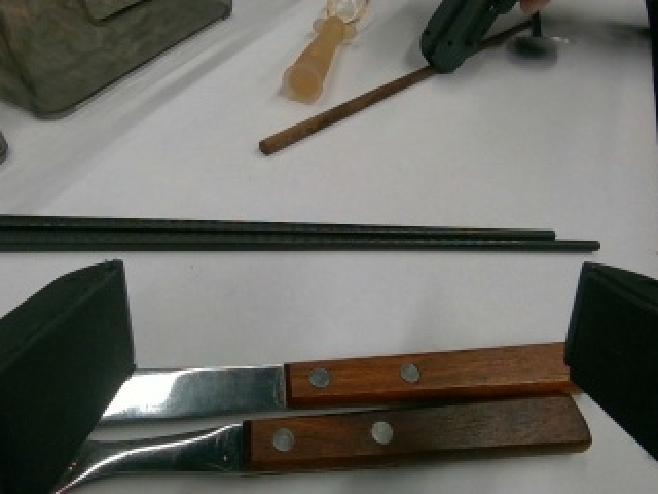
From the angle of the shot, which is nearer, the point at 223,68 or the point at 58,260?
the point at 58,260

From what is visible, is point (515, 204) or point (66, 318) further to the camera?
point (515, 204)

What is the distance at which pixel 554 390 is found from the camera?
0.137 m

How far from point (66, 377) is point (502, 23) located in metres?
0.360

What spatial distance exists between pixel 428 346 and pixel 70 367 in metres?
0.112

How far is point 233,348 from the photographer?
140 millimetres

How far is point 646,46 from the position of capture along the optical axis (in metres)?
0.337

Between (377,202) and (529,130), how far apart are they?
0.362ft

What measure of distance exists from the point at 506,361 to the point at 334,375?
0.054 meters

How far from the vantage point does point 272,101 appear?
9.01 inches

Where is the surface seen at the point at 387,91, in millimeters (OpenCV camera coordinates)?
(32, -85, 247)

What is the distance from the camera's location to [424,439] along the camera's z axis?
120mm

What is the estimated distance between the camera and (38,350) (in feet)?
0.197

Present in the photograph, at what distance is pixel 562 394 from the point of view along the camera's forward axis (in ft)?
0.445

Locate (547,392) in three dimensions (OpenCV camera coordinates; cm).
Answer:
(6.5, 4.3, 13.6)

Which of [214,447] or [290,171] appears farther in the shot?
[290,171]

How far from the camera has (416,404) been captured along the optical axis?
0.426 ft
